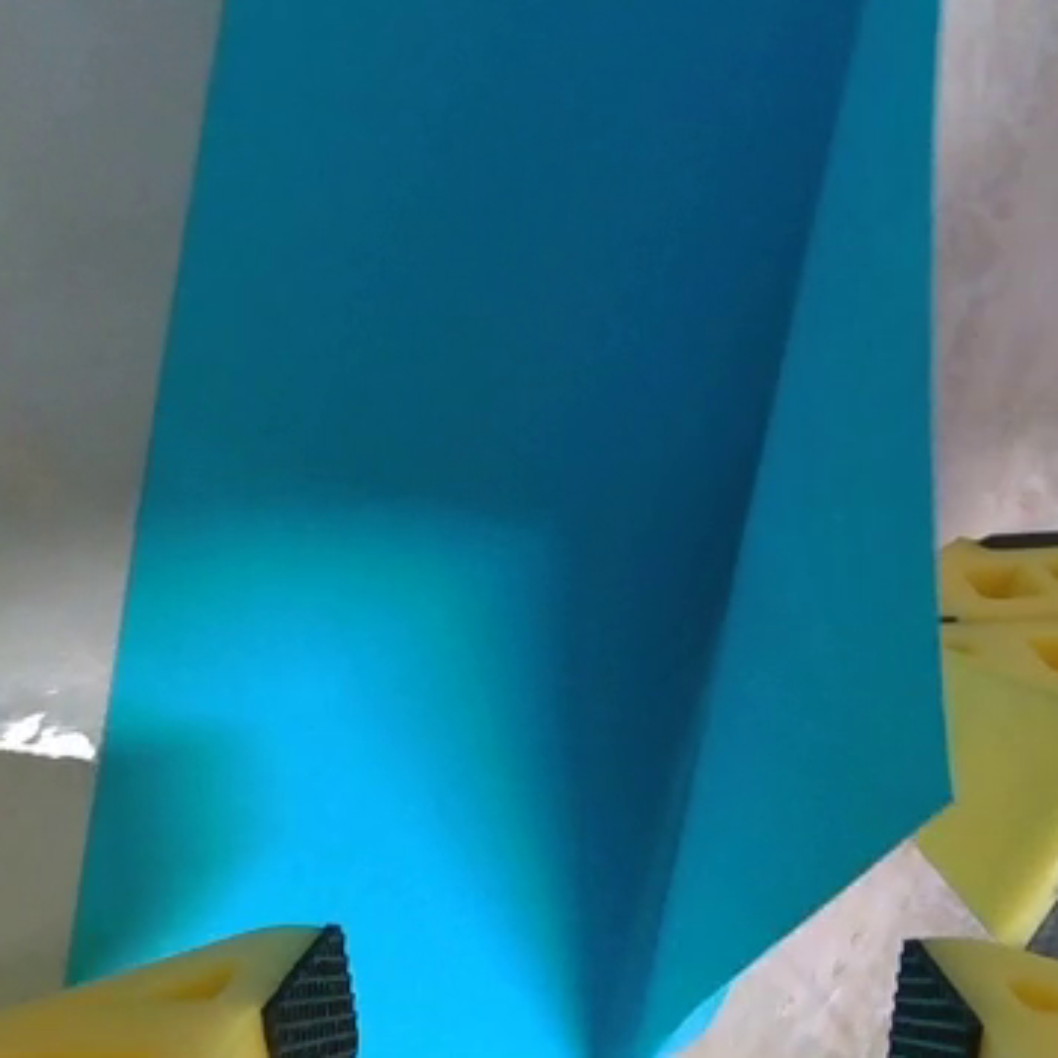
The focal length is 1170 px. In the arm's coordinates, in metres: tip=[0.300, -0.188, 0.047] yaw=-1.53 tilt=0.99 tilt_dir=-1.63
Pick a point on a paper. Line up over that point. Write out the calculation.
Paper: pixel (490, 437)
Where the gripper would land: (322, 825)
Error right in the image ≈ 0.025 m
Error up in the image ≈ 0.031 m
Image right, in the arm's axes = (cos(yaw), sin(yaw)) = (cos(-1.53), sin(-1.53)) = (0.041, -0.999)
Image up, in the arm's axes = (-sin(yaw), cos(yaw)) = (0.999, 0.041)
Move = error right × image right + error up × image up = 0.025 × (0.041, -0.999) + 0.031 × (0.999, 0.041) = (0.032, -0.024) m
New position = tip + move = (0.300, -0.188) + (0.032, -0.024) = (0.332, -0.212) m
Length of the move = √(0.032² + (-0.024)²) = 0.040 m
Already lined up (within 0.02 m)? 0.040 ≥ 0.02, so no
